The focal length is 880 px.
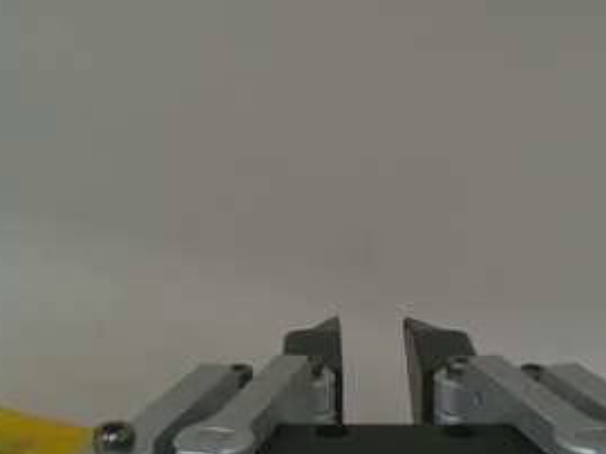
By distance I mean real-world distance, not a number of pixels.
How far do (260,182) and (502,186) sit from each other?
100 mm

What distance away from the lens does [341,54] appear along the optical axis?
346mm

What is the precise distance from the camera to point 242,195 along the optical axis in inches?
14.49

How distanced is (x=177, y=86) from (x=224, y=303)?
95mm

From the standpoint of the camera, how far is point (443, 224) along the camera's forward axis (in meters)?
0.367

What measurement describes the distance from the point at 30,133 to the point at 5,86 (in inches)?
0.84

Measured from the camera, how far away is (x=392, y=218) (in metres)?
0.367

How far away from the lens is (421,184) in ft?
1.190

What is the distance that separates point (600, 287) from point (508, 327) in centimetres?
4.2

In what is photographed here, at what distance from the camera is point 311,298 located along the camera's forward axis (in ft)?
1.244

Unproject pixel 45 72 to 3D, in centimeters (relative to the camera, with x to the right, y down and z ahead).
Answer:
(-10.4, -6.3, 35.4)

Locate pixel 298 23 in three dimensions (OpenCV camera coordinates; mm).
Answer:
(-2, -81, 343)

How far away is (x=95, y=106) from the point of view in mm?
358

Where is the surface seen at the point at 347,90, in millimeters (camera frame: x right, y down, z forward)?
(18, -55, 351)

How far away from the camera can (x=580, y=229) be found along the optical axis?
36.4cm

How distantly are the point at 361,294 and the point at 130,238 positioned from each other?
100 millimetres

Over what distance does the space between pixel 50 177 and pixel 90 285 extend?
0.049 metres

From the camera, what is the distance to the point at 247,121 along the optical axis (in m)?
0.358
